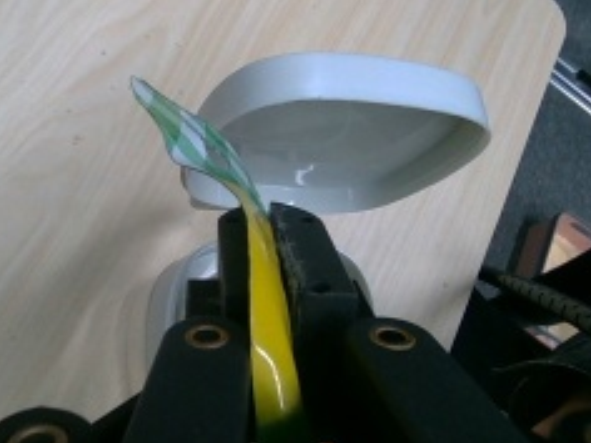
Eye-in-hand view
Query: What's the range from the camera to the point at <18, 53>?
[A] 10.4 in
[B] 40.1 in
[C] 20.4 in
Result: [A] 10.4 in
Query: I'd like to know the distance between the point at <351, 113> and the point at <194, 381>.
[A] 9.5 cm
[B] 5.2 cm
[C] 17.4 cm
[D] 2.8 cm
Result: [A] 9.5 cm
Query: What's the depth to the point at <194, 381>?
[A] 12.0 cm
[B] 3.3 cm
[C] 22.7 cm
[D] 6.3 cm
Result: [D] 6.3 cm
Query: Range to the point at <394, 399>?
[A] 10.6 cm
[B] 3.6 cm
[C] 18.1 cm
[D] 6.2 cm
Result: [D] 6.2 cm
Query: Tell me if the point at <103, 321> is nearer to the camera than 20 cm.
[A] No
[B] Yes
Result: [A] No
